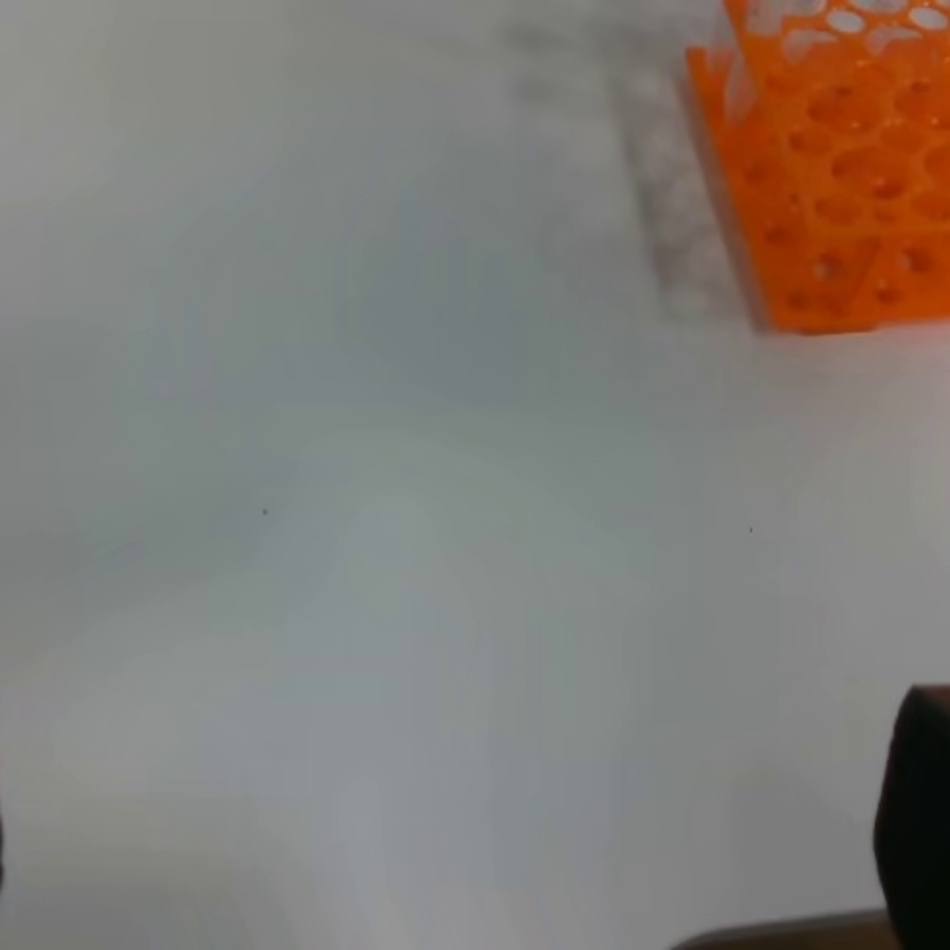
Q1. Q: how far are the fingertips from the rack at <875, 189>?
A1. 42 centimeters

